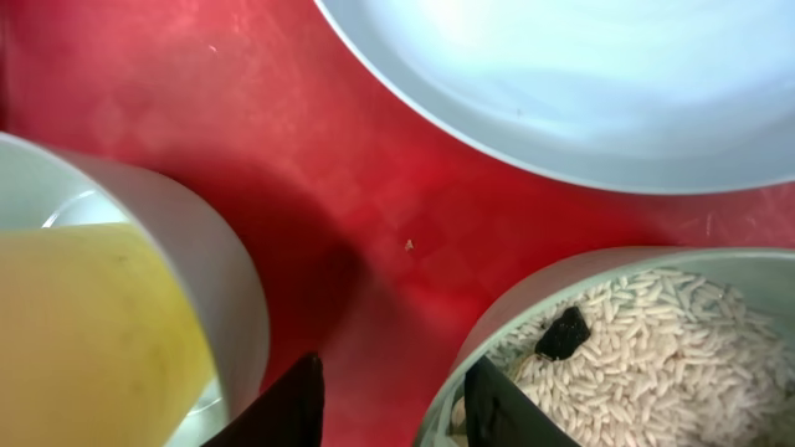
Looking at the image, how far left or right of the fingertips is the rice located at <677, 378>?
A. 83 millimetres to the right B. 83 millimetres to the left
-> A. 83 millimetres to the right
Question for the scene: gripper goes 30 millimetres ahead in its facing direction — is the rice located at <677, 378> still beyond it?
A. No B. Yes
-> A. No
